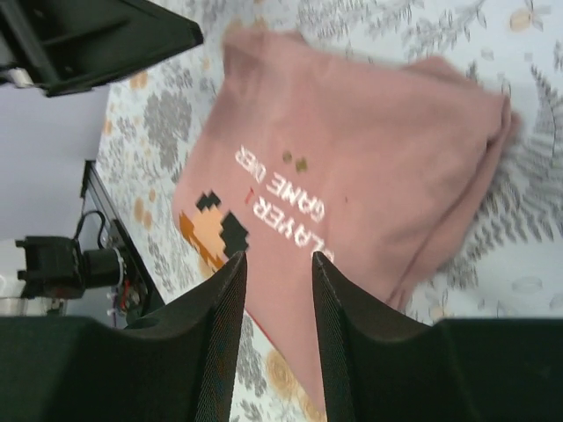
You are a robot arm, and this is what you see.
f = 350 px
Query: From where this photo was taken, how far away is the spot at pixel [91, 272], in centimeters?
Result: 51.6 cm
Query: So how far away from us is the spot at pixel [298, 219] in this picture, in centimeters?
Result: 24.0 cm
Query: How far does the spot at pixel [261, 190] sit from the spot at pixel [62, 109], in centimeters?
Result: 59.5 cm
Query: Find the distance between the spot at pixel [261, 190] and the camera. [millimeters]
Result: 263 mm
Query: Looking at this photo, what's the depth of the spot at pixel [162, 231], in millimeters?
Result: 472 mm
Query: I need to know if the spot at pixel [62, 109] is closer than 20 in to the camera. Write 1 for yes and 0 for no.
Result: 0
